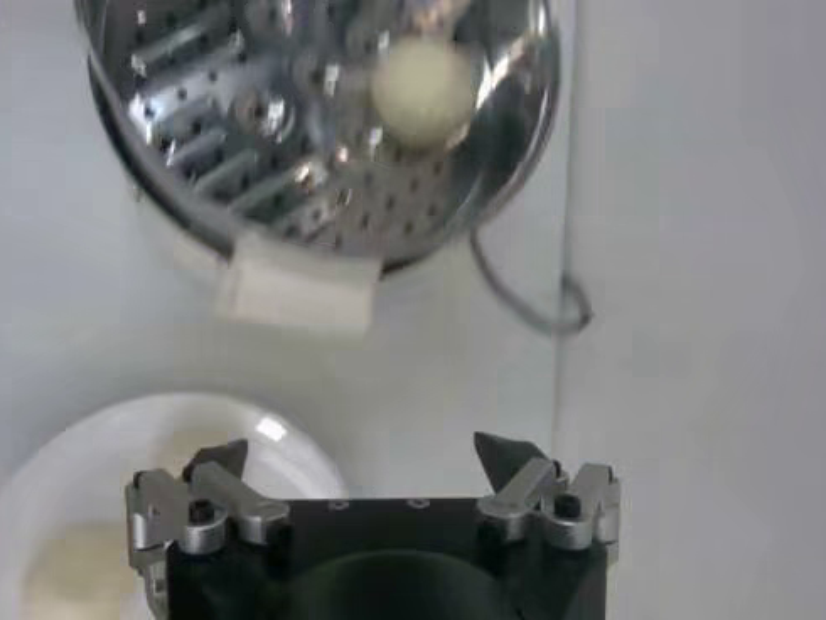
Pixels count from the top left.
Width-wise, the baozi comes in at 0.07 m.
Comparing the plate and the baozi, the more distant object is the plate.
The z-distance from the camera to the steamer is 0.36 m.
